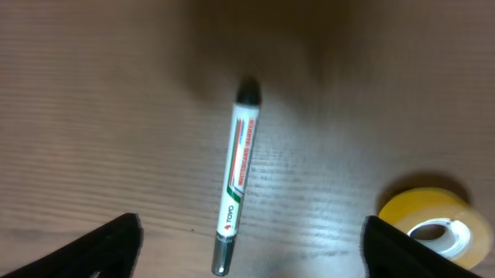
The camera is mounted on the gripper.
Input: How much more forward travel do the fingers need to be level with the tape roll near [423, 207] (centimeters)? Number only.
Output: 4.3
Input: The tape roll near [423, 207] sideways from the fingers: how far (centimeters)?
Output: right: 10.2
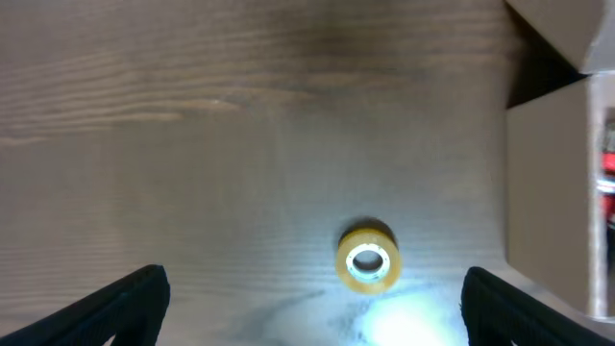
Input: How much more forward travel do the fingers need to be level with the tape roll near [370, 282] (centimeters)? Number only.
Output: 13.0
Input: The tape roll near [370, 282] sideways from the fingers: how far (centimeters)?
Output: right: 5.2
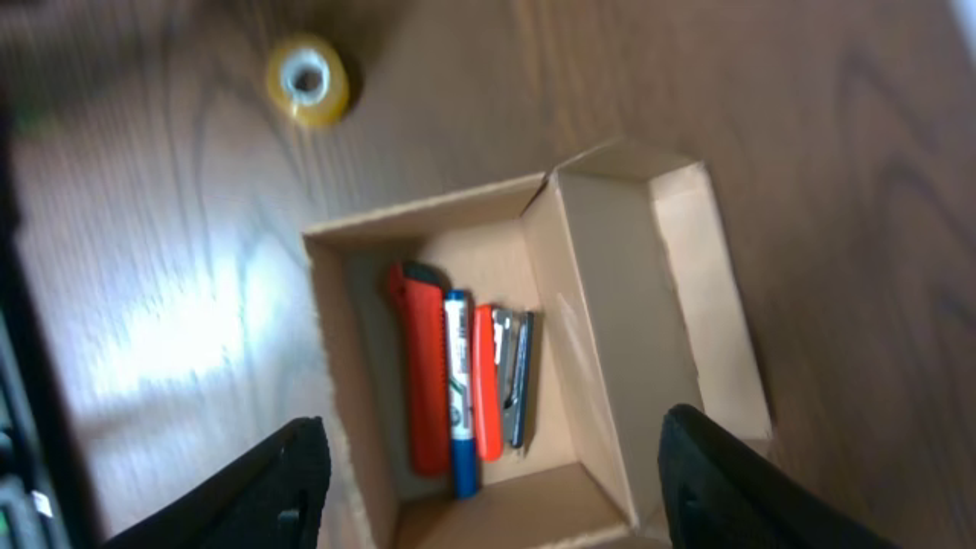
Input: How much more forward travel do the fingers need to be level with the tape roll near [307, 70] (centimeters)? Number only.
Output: 30.6
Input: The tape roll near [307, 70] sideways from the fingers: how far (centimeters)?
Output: left: 12.8
